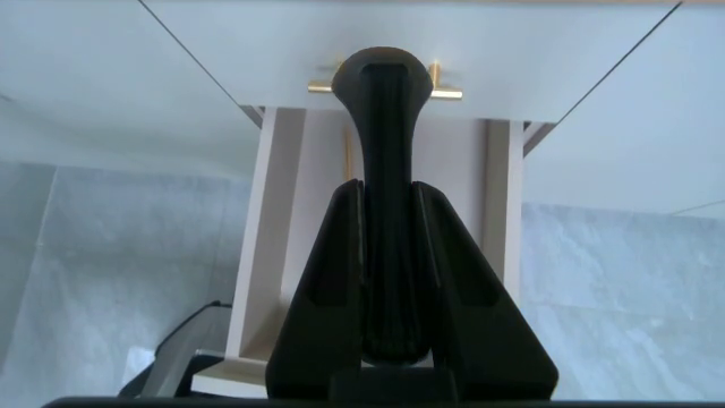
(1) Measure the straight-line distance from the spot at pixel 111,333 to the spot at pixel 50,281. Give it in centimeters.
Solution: 25.2 cm.
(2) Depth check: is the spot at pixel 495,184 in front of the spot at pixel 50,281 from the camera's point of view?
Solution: Yes.
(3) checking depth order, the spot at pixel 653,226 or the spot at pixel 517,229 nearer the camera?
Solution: The spot at pixel 517,229.
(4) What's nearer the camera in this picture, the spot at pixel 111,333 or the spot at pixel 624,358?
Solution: The spot at pixel 624,358.
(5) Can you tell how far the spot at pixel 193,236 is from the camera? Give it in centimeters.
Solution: 104.3 cm.
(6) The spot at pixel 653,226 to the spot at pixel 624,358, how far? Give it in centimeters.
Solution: 32.1 cm.
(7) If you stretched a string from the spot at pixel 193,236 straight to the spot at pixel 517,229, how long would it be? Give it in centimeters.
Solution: 88.3 cm.
